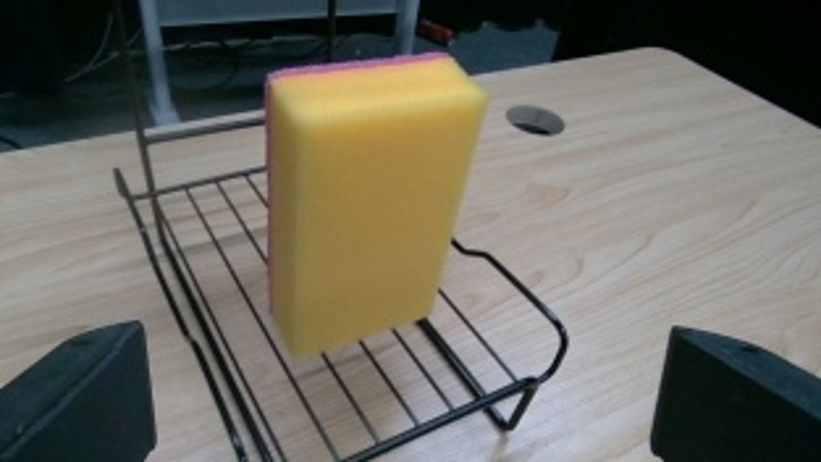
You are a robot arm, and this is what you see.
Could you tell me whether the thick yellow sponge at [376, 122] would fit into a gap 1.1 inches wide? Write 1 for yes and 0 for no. 0
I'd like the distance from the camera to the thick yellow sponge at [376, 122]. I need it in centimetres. 17.4
